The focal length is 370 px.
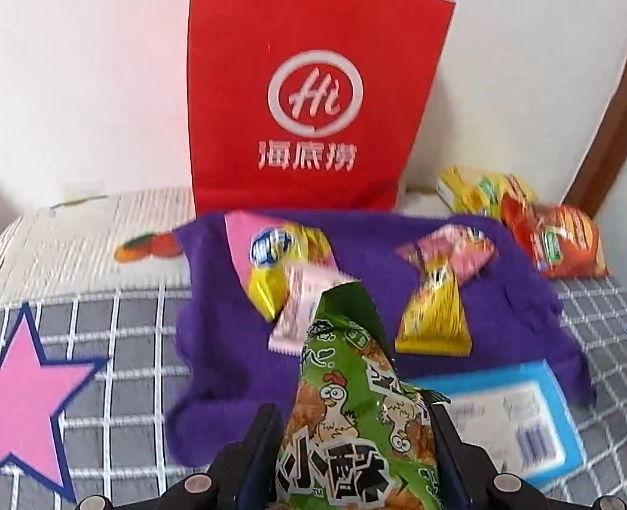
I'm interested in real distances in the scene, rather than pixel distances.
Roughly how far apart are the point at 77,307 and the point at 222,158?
192mm

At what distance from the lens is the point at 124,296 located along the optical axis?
0.301m

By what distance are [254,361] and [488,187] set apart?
1.215 feet

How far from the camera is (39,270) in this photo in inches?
12.56

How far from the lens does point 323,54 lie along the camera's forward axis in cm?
28.3

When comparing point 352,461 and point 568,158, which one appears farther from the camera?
point 568,158

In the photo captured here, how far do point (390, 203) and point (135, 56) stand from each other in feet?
1.136

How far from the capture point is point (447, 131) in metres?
0.496

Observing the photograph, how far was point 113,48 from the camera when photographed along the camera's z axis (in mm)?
323

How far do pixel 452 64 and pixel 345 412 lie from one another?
0.488 meters

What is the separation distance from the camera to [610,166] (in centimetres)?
53.1

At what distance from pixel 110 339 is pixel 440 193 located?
0.452 meters

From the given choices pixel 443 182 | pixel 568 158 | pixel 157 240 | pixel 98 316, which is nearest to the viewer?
pixel 98 316

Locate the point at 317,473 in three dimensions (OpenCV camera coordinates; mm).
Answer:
(0, 50, 75)

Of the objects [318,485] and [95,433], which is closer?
[318,485]

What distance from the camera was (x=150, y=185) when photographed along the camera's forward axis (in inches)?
17.59

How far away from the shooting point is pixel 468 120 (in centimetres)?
48.9

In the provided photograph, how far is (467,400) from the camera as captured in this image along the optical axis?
0.656ft

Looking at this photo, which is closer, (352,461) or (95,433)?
(352,461)

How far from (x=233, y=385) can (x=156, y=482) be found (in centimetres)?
8.7

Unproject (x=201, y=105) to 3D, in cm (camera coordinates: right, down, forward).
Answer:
(-10.0, -13.5, 29.7)

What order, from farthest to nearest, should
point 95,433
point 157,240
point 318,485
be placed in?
point 157,240 → point 95,433 → point 318,485

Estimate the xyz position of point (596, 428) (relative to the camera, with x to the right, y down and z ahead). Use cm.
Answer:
(26.8, 15.4, 24.2)
